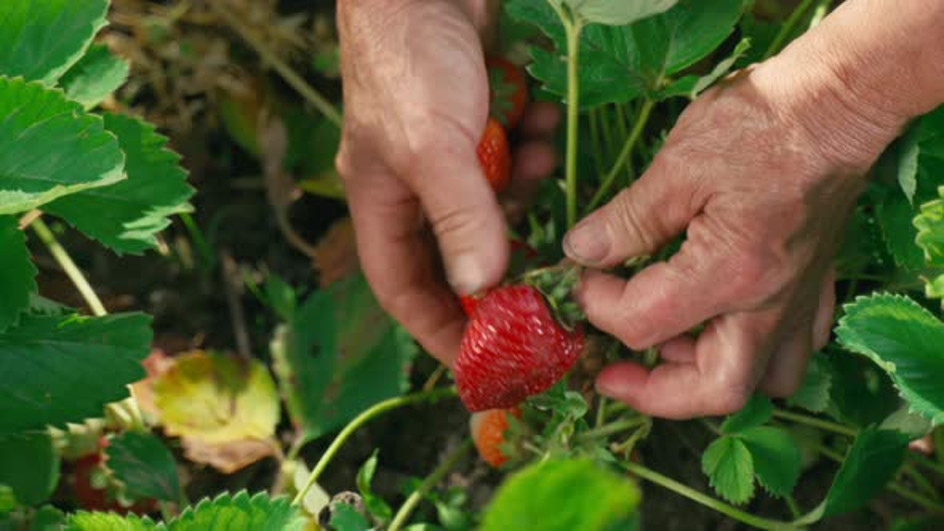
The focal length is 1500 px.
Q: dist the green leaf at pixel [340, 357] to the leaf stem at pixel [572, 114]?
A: ~184 millimetres
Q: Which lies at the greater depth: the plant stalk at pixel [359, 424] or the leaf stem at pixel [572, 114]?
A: the plant stalk
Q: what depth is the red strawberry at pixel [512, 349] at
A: ~515 millimetres
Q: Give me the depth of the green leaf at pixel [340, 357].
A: ~641 millimetres
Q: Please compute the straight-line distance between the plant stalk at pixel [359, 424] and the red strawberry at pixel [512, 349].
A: ~121 millimetres
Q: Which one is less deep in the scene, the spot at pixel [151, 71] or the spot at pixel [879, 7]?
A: the spot at pixel [879, 7]
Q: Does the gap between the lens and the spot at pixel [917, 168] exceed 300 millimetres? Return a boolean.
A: true
